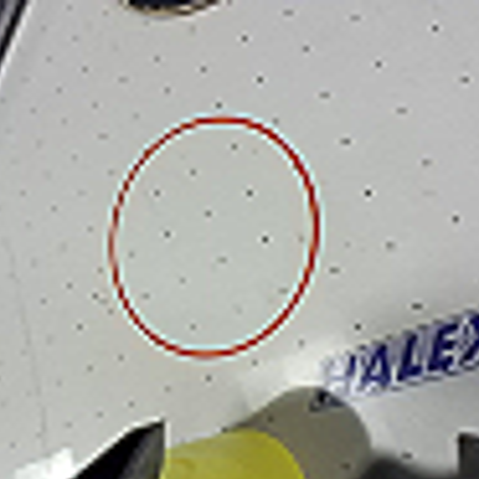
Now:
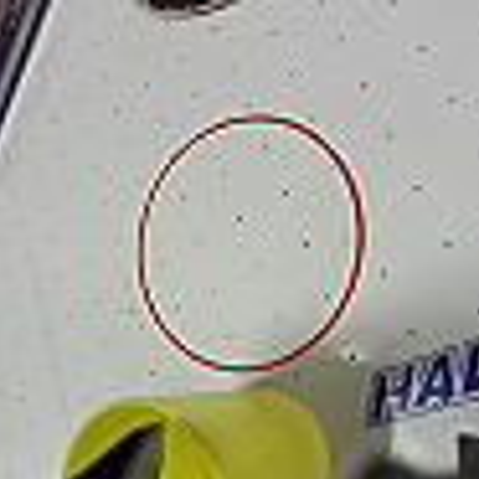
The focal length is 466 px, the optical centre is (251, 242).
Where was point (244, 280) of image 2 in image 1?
[209, 272]
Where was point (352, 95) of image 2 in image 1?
[314, 103]
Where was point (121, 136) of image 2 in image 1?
[97, 130]
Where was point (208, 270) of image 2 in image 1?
[176, 261]
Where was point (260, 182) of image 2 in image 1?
[226, 180]
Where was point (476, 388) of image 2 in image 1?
[410, 376]
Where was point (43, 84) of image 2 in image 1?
[23, 74]
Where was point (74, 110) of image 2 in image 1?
[53, 101]
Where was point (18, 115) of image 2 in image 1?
out of view
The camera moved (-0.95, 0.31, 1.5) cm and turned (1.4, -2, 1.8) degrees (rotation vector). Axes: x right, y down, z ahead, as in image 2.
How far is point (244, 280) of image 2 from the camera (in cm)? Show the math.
Same point in image 1: (209, 272)
Lens distortion: small
Corrected for the turn = (209, 272) rotated by (-1.4, 2, -1.8) degrees = (226, 284)
Disparity in x = 226 − 244 = -18 px
Pixels from centre = 226 − 251 = -25 px
Depth = (focal length × move right − pixels from centre × move ahead) ÷ disparity = (466 × (-0.95) − (-25) × 1.5) ÷ (-18) = (-442.7 − (-37.5)) ÷ (-18) = -405.2 ÷ (-18) = 22.5 cm
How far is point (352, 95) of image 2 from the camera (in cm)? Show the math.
Same point in image 1: (314, 103)
Lens distortion: small
Corrected for the turn = (314, 103) rotated by (-1.4, 2, -1.8) degrees = (326, 112)
Disparity in x = 326 − 352 = -26 px
Pixels from centre = 326 − 251 = 75 px
Depth = (focal length × move right − pixels from centre × move ahead) ÷ disparity = (466 × (-0.95) − 75 × 1.5) ÷ (-26) = (-442.7 − 112.5) ÷ (-26) = -555.2 ÷ (-26) = 21.4 cm
